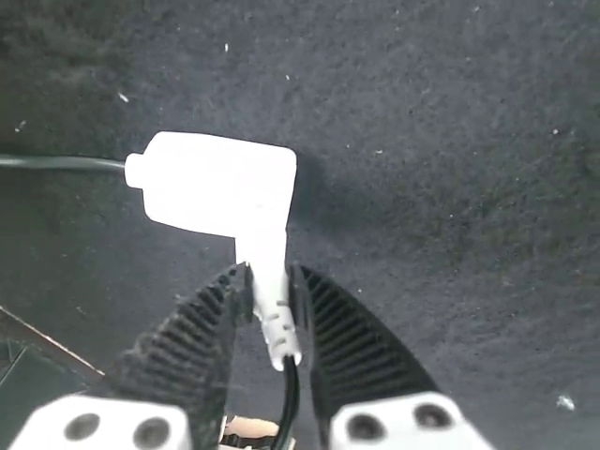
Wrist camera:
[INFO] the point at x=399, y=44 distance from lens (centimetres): 12
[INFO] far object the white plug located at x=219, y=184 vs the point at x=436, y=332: point at x=436, y=332
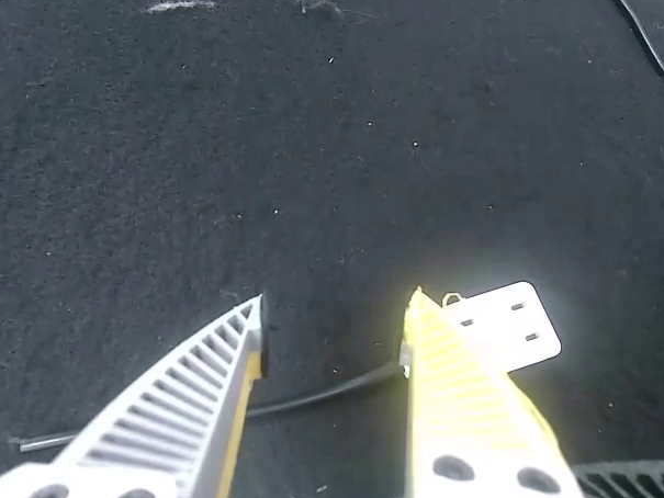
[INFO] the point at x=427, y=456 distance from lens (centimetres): 8
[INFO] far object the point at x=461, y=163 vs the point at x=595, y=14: point at x=595, y=14
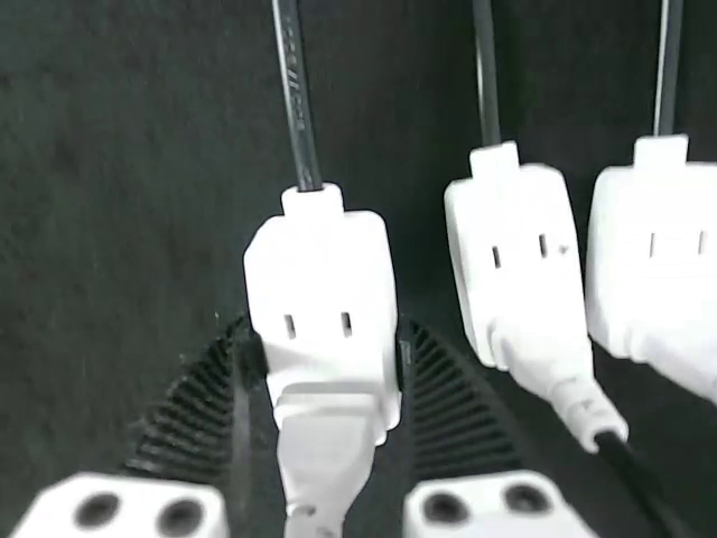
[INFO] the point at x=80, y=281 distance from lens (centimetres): 16
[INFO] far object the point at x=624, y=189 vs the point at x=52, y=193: point at x=52, y=193
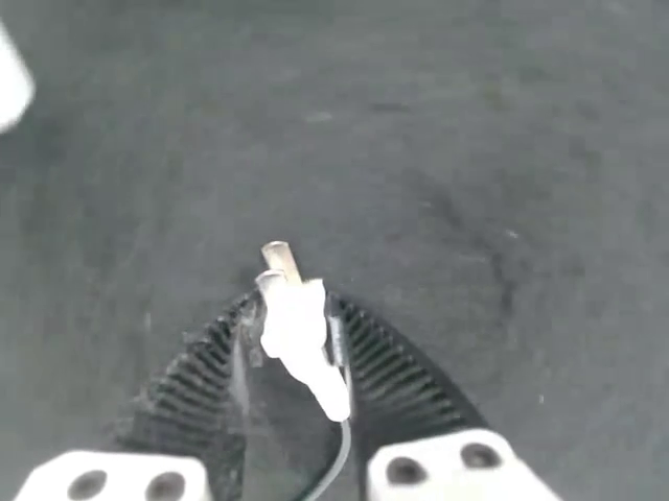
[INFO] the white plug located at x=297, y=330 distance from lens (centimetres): 12
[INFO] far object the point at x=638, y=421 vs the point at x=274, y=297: point at x=638, y=421
